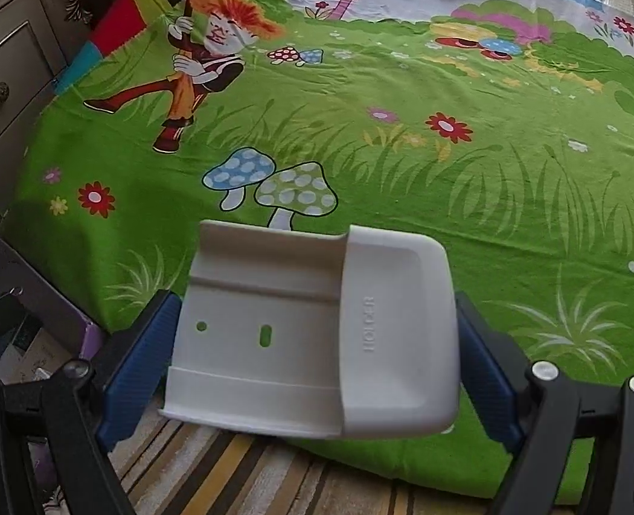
Roughly how far is the white plastic holder at (x=316, y=328) from the bright green cartoon-print cloth at (x=426, y=191) in the actual scene? Tell me briefly.
Answer: Best guess: 16.6 cm.
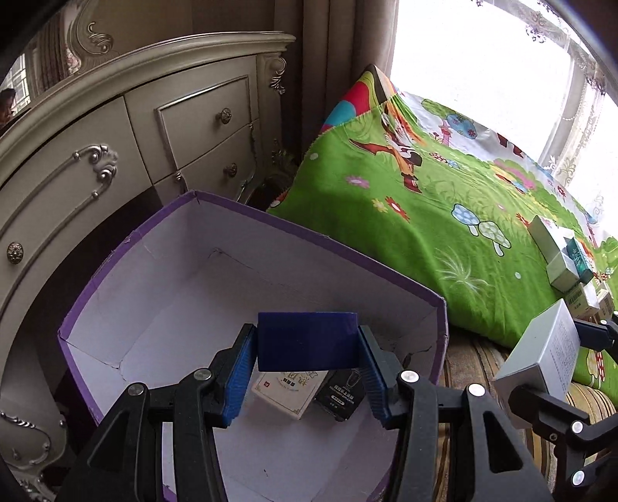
Roughly how far is the purple carton at (x=309, y=236) from the spot at pixel (x=426, y=359) in the actual scene? Tell me briefly.
Answer: Best guess: 15.0 cm.
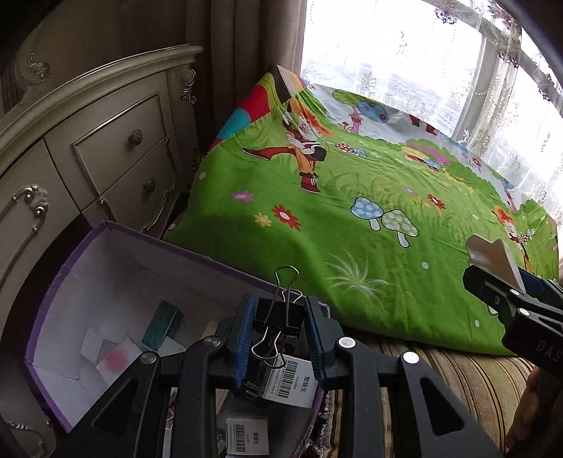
Roughly how far is the black metal binder clip at (x=279, y=314) from the open purple cardboard box at (x=115, y=268) in the actual scene? Tell me briefly.
Answer: Best guess: 28.2 cm.
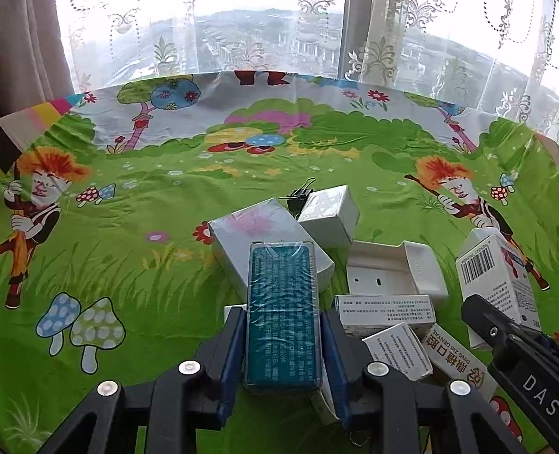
Roughly how far is the spot at pixel (x=222, y=412) from the spot at pixel (x=136, y=295) in the actual scene? Tell me briefly.
Answer: Best guess: 18.0 cm.
